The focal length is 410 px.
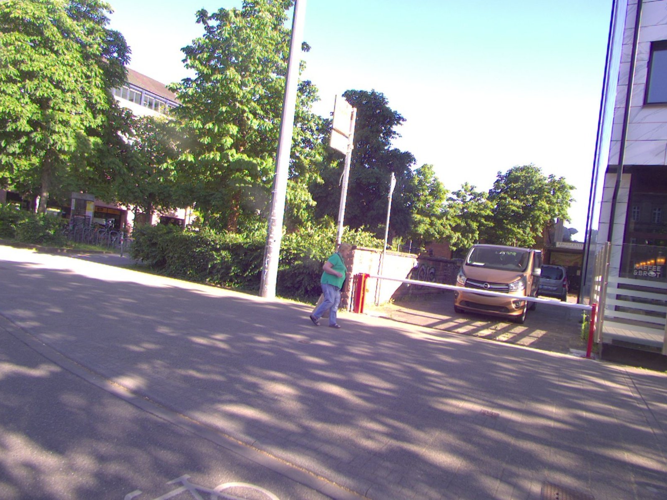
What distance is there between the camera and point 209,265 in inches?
506

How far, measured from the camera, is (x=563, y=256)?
132ft

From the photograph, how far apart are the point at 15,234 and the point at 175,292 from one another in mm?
12444

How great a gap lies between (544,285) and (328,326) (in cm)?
1624

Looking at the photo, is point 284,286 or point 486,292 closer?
point 486,292

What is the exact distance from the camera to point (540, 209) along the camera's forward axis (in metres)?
32.1

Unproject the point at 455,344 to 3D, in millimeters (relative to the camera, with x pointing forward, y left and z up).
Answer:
(7439, -2261, -1685)

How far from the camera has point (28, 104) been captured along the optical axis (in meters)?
18.5

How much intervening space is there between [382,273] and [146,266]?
9.55m

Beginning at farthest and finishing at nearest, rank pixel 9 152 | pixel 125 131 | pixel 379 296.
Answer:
1. pixel 125 131
2. pixel 9 152
3. pixel 379 296

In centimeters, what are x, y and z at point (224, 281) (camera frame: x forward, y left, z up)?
(1270, 328, -94)

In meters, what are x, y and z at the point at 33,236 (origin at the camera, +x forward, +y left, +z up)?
(18.22, 12.61, 0.55)

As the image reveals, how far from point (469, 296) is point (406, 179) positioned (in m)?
14.8

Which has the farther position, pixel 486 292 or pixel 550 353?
pixel 486 292

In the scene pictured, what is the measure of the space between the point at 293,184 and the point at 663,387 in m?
10.9

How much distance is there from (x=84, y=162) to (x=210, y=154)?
905 centimetres

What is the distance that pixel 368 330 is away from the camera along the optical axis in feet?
26.4

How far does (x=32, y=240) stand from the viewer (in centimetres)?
1821

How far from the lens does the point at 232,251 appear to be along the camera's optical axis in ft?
47.4

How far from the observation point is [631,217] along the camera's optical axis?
11.1 metres

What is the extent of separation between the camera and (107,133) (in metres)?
20.7

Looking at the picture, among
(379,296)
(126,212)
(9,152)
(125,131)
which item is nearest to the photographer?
(379,296)

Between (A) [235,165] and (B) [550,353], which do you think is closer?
(B) [550,353]
